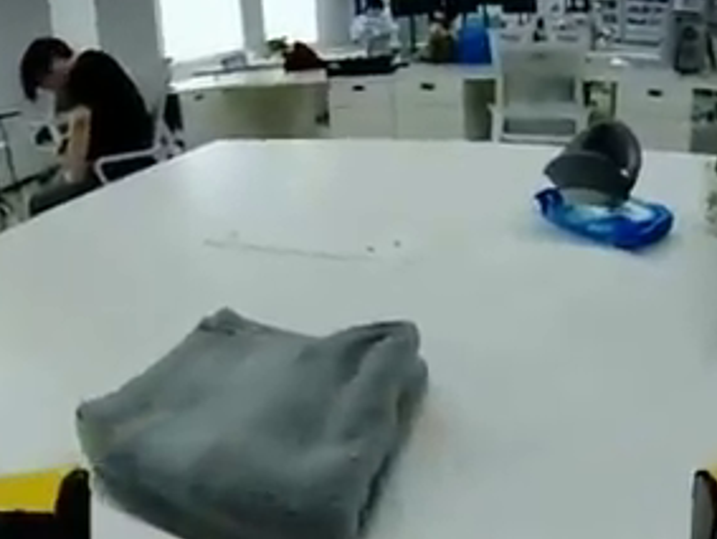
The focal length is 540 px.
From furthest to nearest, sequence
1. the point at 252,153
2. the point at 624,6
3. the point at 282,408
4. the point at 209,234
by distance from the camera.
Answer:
the point at 624,6 > the point at 252,153 > the point at 209,234 > the point at 282,408

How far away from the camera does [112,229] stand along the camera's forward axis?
0.769 meters

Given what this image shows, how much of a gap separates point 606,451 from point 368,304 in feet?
0.858

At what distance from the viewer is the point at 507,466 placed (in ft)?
0.975

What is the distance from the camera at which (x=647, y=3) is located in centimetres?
494.1

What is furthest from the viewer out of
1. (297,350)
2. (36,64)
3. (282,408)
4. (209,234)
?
(36,64)

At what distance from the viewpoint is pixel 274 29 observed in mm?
6028

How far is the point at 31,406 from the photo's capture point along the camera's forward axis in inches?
14.65

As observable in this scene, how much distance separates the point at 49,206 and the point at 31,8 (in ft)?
12.346

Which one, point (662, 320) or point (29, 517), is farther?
point (662, 320)

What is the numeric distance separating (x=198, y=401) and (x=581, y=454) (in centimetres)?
24.2

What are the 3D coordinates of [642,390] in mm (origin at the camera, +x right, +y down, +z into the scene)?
(202, 90, 340)

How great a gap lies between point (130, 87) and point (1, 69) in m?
3.215

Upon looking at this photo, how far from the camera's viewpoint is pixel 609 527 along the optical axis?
0.242 meters

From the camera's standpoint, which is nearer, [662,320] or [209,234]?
[662,320]

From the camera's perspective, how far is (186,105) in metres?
3.416

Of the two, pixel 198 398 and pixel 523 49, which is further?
pixel 523 49

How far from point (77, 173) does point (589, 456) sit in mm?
2229

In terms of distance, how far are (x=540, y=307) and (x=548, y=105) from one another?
2429 millimetres

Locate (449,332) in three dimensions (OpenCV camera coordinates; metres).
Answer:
(0.076, 0.053, 0.443)

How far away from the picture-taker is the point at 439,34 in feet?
11.915

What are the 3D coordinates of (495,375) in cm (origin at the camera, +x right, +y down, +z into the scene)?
(10.0, 7.9, 38.2)

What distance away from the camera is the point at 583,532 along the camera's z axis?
24.2 centimetres
